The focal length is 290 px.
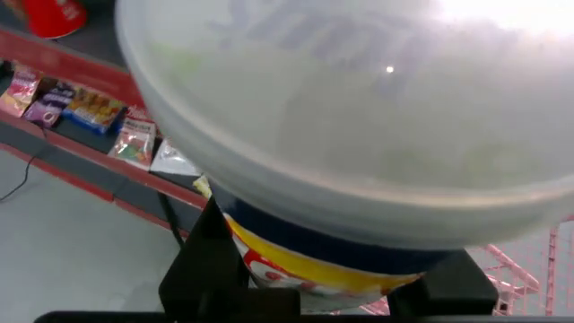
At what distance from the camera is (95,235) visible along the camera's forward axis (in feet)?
3.74

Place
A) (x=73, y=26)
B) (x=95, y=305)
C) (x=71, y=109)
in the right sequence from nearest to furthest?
1. (x=73, y=26)
2. (x=71, y=109)
3. (x=95, y=305)

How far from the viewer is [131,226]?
45.27 inches

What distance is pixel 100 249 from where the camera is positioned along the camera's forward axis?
1111 millimetres

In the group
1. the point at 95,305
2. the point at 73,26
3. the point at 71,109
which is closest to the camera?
the point at 73,26

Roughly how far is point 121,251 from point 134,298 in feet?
0.60

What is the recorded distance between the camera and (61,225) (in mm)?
1172

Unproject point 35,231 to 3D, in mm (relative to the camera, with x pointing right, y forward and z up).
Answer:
(-1002, 1169, -270)

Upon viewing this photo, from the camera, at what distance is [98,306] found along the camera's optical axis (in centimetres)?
101.7

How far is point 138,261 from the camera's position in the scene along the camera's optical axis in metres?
1.08

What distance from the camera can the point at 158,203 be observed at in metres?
1.13

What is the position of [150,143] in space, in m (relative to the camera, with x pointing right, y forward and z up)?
(-0.354, 0.759, 0.052)

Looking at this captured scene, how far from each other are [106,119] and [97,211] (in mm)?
569

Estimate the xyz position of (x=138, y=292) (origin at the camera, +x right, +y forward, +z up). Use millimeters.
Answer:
(-519, 1026, -450)

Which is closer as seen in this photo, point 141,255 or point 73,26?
point 73,26

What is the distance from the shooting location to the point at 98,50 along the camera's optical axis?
1.139 ft

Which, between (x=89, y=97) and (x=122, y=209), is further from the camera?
(x=122, y=209)

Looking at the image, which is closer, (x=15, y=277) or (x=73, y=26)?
(x=73, y=26)

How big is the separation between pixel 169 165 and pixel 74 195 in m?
0.78

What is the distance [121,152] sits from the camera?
0.77 meters

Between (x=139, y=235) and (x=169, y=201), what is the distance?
0.567 feet

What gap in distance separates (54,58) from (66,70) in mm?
19

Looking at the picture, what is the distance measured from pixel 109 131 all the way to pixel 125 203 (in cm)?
44.1
